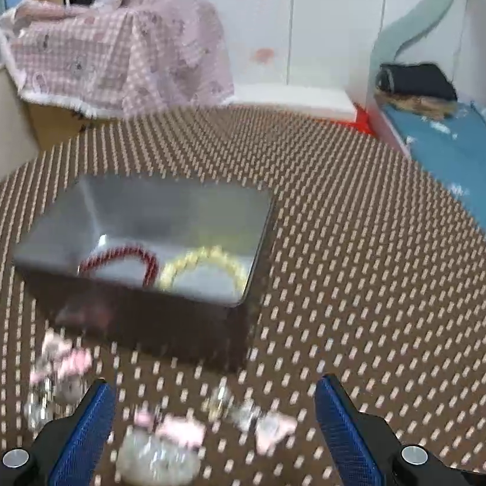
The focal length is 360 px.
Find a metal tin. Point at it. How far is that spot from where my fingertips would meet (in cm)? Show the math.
Where the fingertips would meet: pixel (213, 397), depth ≈ 12.9 cm
Metal tin: pixel (135, 311), depth ≈ 18.9 cm
Forward = object depth - fingertip depth = 18.9 - 12.9 = 6.0 cm
Right of the fingertips ≈ -4.1 cm
Down from the fingertips ≈ -2.9 cm
Straight-line distance = √(forward² + right² + down²) = √(6.0² + (-4.1)² + (-2.9)²) = 7.8 cm
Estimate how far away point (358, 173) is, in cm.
34.8
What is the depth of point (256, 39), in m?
1.310
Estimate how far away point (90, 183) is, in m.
0.249
